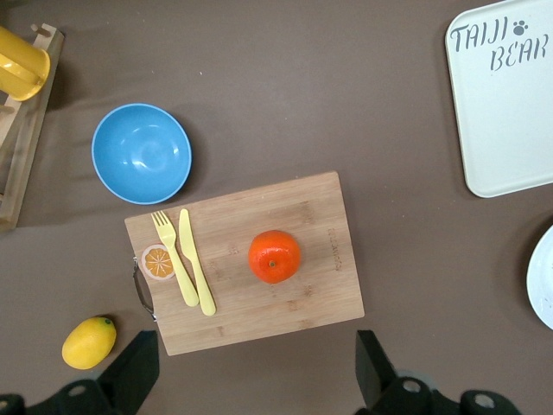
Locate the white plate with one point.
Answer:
[543, 277]

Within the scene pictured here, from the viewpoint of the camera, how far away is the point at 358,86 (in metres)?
0.483

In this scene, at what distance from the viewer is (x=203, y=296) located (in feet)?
1.713

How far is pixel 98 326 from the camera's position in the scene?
51.8 centimetres

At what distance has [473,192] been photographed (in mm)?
502

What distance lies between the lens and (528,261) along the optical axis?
1.731 feet

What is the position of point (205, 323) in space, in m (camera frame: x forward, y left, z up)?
(0.537, 0.119, -0.181)

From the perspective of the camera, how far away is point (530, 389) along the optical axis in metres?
0.568

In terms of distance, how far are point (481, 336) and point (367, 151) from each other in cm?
36.5

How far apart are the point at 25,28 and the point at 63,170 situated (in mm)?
201

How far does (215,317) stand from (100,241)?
0.716 feet

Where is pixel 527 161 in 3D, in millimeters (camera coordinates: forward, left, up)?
(496, -371, 75)

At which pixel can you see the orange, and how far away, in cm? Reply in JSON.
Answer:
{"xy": [275, 256], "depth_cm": 45.6}

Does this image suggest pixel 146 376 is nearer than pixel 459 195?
Yes

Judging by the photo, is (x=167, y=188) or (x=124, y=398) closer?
(x=124, y=398)

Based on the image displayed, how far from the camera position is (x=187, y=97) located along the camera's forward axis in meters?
0.487

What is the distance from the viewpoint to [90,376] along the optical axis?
22.42 inches

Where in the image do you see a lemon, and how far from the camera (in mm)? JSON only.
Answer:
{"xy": [88, 341], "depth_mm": 506}

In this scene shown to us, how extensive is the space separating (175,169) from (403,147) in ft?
1.111

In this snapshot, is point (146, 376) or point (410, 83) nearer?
point (146, 376)
